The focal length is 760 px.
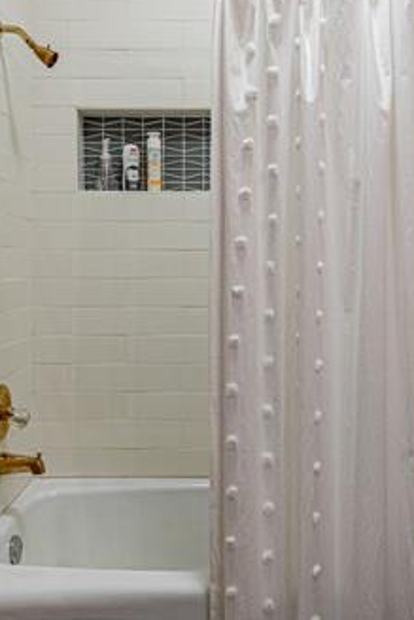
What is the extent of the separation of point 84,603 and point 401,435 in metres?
0.85

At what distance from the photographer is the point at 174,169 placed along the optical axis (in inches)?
106

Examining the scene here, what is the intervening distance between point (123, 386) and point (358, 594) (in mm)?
1195

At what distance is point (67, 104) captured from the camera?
265 cm

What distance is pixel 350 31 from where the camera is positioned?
1.70 metres

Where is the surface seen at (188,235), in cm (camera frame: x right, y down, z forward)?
(-7, -27, 267)

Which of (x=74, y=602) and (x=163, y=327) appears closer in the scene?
(x=74, y=602)

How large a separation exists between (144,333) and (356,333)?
111cm

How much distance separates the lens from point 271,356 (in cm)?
173

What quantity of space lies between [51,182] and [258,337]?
1.25m

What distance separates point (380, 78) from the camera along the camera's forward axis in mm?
1698

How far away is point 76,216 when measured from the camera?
8.77 feet

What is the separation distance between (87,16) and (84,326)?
1085 mm

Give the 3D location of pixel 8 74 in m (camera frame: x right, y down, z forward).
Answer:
(-0.62, -0.74, 2.38)

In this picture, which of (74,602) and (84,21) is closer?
(74,602)

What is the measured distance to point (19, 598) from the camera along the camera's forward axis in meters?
1.85

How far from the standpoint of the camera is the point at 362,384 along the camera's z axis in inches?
68.7

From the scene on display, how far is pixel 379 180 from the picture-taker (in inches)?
67.1

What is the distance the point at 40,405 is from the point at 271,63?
1.52 m

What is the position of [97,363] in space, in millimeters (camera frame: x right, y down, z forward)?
(-384, 184, 2698)
